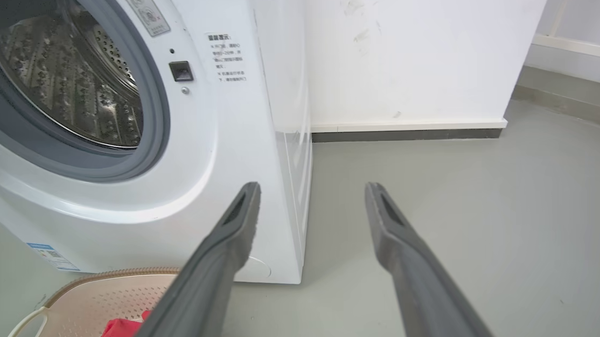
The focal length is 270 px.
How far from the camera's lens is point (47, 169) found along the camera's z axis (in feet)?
1.439

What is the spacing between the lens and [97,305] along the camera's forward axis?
1.694 feet

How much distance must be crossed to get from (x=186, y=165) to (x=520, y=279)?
709 millimetres

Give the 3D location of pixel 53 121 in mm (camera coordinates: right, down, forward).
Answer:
(-454, -87, 486)

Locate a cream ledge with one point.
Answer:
(590, 51)

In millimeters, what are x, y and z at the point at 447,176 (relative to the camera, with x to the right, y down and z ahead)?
(466, 25, 823)

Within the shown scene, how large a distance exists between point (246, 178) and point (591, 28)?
1.566m

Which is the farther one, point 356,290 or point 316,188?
point 316,188

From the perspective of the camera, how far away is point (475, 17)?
0.737m

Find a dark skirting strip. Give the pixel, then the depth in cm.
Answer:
(406,135), 98.4 cm

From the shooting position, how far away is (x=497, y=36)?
2.492ft

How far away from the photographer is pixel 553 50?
1.152 m

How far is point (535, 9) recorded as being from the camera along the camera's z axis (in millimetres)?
708

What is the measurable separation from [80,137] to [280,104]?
1.342 feet

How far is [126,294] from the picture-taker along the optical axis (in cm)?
51.9

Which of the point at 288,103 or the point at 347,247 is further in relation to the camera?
the point at 347,247

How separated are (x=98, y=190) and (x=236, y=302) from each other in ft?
1.156

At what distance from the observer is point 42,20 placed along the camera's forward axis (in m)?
0.547

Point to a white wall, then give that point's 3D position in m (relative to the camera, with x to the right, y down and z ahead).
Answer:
[406,49], at (0.326, -0.368, 0.809)

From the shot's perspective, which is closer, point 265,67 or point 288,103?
point 265,67
